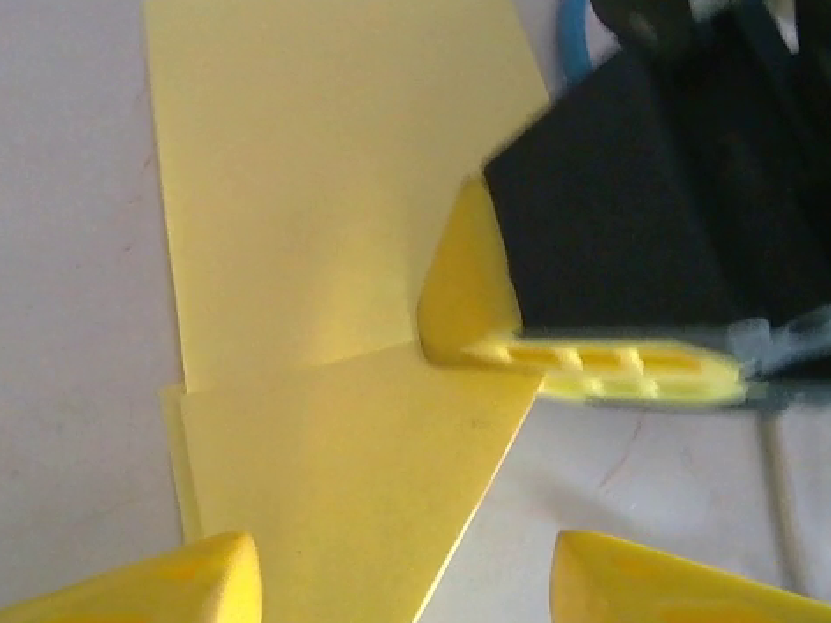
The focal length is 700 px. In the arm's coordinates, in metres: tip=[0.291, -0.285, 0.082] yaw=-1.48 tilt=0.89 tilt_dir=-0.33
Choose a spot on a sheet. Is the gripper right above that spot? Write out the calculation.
Sheet: at (305, 189)
Where the gripper would land: (269, 563)
Gap right in the picture ≈ 0.003 m
Gap up in the picture ≈ 0.092 m
Picture right, in the arm's axes = (cos(yaw), sin(yaw)) = (cos(-1.48), sin(-1.48)) = (0.091, -0.996)
Picture up, in the arm's axes = (-sin(yaw), cos(yaw)) = (0.996, 0.091)
Move = gap right · picture right + gap up · picture up = 0.003 · (0.091, -0.996) + 0.092 · (0.996, 0.091) = (0.092, 0.005) m
Goal = tip + move = (0.291, -0.285) + (0.092, 0.005) = (0.383, -0.280) m
Distance to move = √(0.092² + 0.005²) = 0.092 m
Lined up (within 0.02 m)? 0.092 ≥ 0.02, so no
